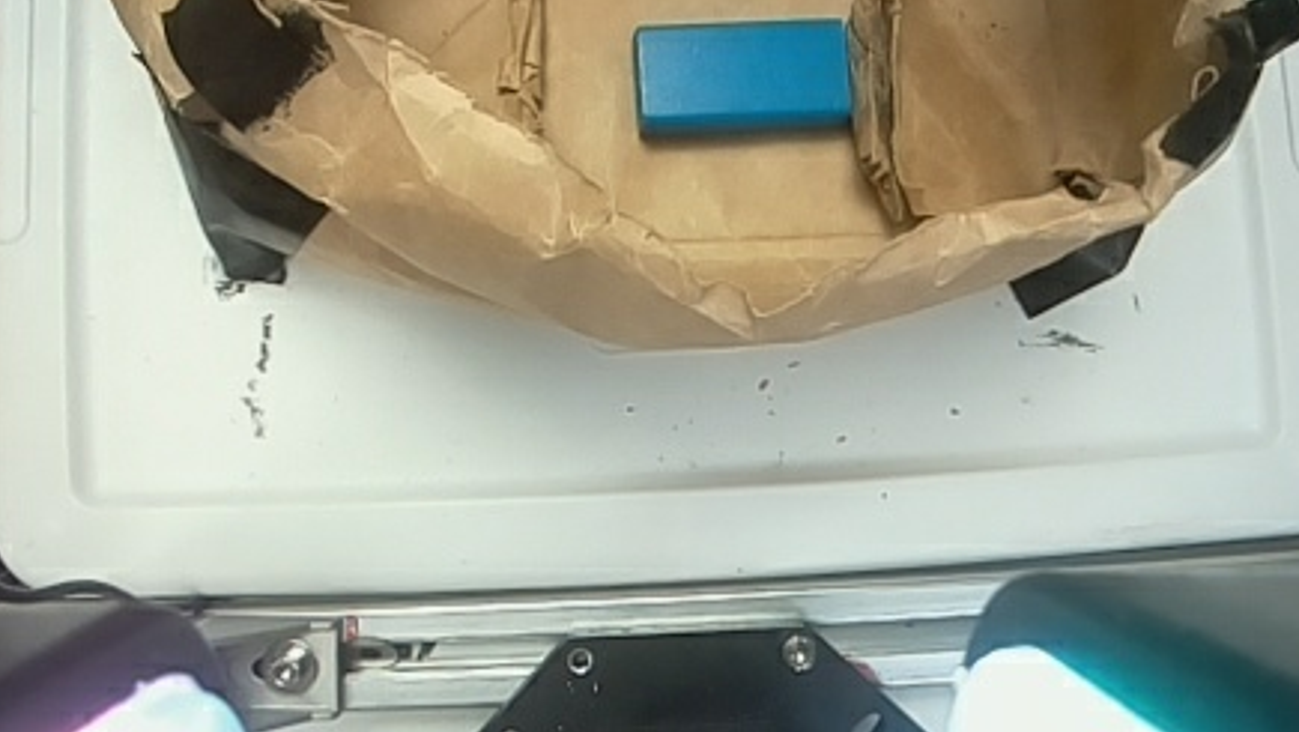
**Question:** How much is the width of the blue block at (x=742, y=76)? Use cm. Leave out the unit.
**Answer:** 3.3

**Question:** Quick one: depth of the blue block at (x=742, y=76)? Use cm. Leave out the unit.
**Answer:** 28.5

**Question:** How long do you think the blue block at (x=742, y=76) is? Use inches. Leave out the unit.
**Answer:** 2.4

